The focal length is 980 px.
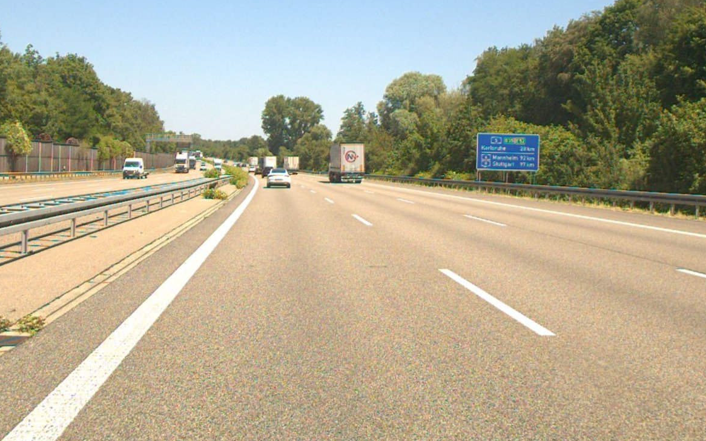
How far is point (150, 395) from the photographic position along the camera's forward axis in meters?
6.61

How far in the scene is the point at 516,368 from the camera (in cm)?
768

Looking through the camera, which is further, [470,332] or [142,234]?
[142,234]

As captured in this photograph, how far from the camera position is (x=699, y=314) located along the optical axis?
34.8 ft

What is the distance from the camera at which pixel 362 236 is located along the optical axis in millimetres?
21860

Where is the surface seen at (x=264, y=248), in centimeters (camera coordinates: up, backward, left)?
(-50, -1884, 171)

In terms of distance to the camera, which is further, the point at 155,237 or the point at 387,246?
the point at 155,237

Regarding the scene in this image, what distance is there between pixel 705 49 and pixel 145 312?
7210 centimetres

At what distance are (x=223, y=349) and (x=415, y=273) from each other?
652cm

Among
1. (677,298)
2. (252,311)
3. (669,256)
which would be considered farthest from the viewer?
(669,256)

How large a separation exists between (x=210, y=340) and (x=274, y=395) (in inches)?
88.6

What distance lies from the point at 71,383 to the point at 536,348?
3.97 meters

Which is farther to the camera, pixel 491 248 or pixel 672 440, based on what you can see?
pixel 491 248

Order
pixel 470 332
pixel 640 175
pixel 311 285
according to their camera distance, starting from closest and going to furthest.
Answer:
pixel 470 332 < pixel 311 285 < pixel 640 175

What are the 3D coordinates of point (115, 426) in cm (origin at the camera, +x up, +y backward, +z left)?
(-116, -581, 140)

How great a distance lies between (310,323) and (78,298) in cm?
341

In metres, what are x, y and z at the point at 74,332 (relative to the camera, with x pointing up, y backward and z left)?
(-0.99, -9.08, 2.60)

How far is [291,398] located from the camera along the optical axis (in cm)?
660

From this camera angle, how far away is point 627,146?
57.1 metres

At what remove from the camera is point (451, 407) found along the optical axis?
6.38 metres

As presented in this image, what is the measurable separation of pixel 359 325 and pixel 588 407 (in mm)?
3521

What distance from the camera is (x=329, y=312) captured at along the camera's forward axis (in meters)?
10.5

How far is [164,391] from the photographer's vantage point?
674cm
